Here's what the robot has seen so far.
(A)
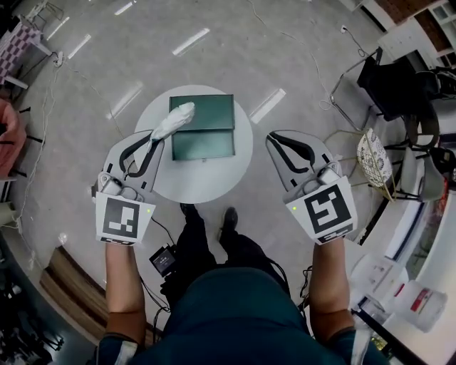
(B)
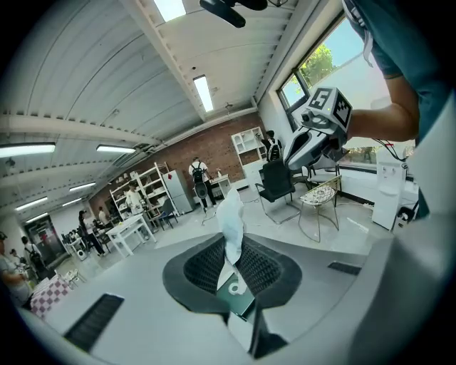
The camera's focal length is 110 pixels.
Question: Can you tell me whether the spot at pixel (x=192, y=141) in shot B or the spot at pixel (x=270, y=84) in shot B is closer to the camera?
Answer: spot at pixel (x=270, y=84) in shot B

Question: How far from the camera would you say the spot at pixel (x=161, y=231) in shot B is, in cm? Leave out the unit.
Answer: 305

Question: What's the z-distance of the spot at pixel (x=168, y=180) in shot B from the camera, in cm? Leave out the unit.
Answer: 375

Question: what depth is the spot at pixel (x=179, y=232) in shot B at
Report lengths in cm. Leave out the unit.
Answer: 272

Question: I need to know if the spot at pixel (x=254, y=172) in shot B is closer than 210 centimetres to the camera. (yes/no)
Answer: No.

